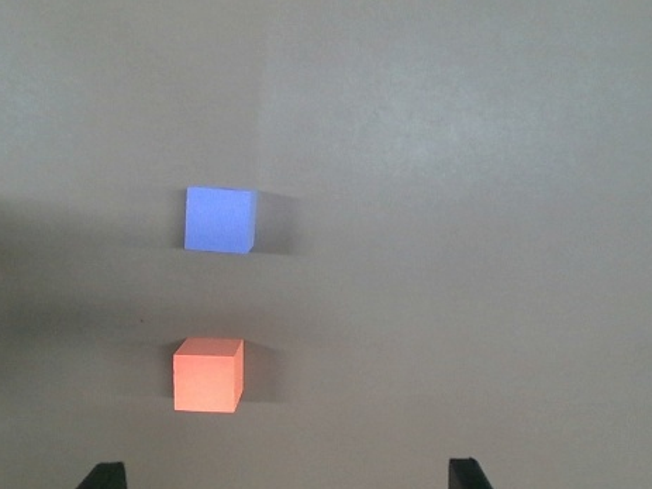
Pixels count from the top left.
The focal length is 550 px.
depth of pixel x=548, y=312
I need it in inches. around 23.1 inches
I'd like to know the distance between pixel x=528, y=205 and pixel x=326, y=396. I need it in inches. around 11.9 inches
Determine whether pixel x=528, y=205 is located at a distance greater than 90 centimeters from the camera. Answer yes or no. no
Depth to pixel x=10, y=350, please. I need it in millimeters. around 597 millimeters
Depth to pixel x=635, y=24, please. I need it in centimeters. around 54.7 centimeters
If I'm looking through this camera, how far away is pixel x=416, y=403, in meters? around 0.603 meters
